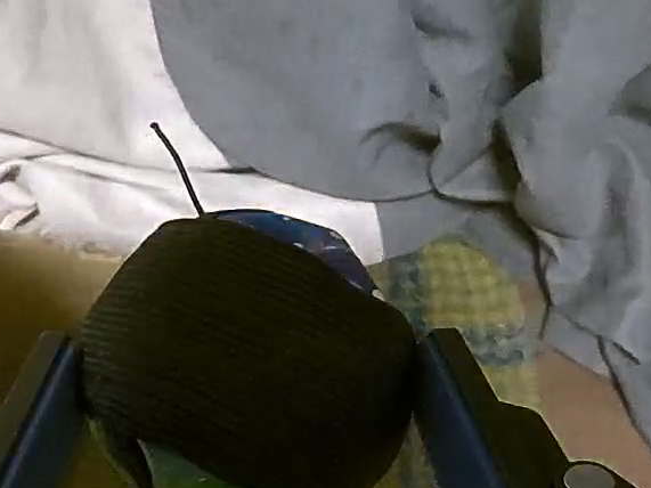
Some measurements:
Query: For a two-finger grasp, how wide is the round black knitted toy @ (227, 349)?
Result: Approximately 3.6 centimeters
